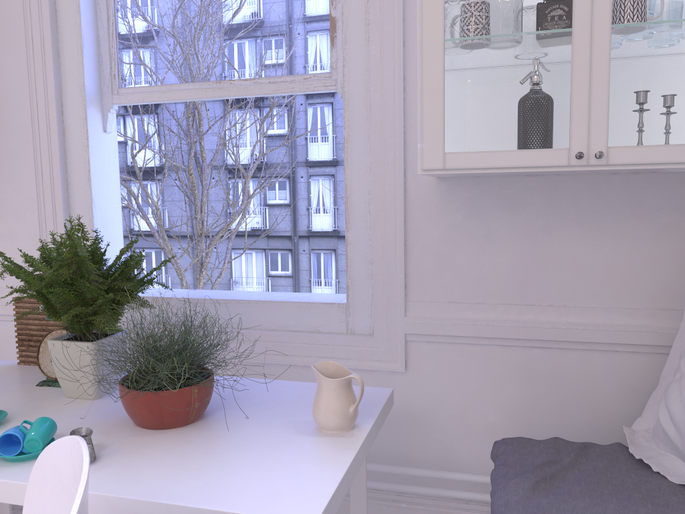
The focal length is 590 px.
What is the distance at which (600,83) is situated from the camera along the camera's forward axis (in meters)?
1.40

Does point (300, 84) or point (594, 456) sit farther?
point (300, 84)

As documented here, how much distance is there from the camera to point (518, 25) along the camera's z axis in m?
1.43

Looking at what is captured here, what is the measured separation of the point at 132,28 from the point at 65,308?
1238 mm

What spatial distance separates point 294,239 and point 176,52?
3.42 m

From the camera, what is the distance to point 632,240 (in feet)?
5.84

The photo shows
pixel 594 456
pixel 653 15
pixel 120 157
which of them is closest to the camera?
pixel 653 15

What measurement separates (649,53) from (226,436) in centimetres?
133

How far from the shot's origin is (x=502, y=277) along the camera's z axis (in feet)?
6.21

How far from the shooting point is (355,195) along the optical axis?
203cm

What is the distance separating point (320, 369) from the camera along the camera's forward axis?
1482 millimetres

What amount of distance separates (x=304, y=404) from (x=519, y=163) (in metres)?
0.85

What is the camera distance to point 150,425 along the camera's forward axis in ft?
4.76

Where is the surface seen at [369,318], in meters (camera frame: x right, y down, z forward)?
(0.09, 0.21, 2.06)

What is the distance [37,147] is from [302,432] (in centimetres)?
163

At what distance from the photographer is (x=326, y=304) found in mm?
2100

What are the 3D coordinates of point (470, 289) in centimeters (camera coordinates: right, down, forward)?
(42, 11, 192)

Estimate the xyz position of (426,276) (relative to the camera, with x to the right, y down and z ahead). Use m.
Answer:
(0.28, 0.06, 1.96)

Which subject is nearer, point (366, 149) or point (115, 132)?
point (366, 149)

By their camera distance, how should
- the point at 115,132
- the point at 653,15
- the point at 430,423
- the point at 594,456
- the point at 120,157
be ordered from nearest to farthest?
the point at 653,15
the point at 594,456
the point at 430,423
the point at 115,132
the point at 120,157

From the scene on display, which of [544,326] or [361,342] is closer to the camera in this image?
[544,326]

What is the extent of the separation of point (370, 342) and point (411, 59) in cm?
94

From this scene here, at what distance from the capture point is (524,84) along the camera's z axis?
1444mm
